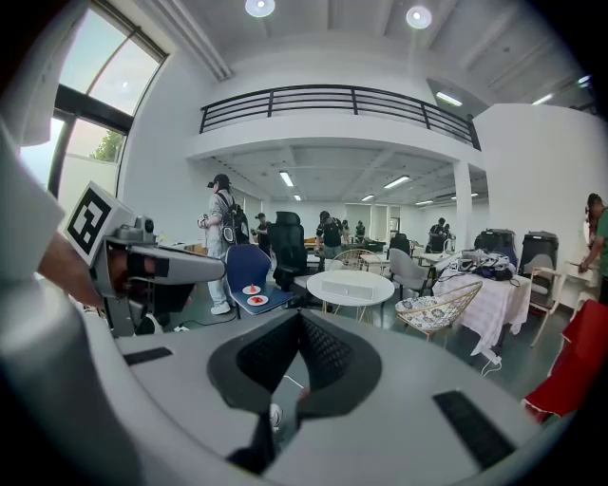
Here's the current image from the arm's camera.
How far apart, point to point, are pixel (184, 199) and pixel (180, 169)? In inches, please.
Just about 23.3 inches.
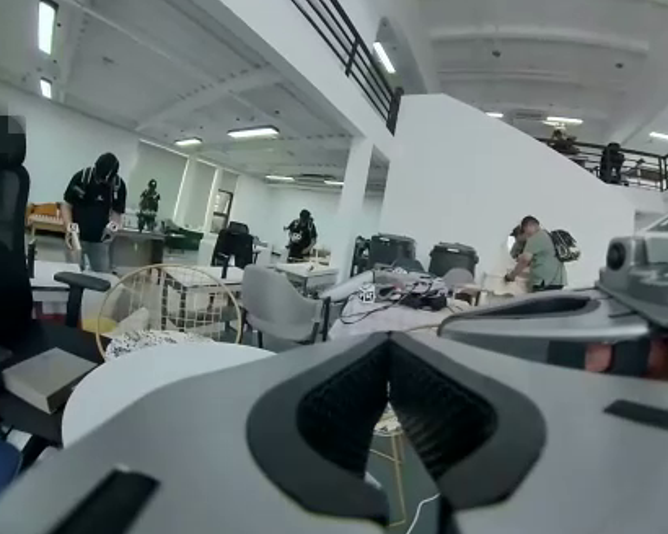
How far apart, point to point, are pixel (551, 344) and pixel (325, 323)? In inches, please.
Just about 55.8 inches.
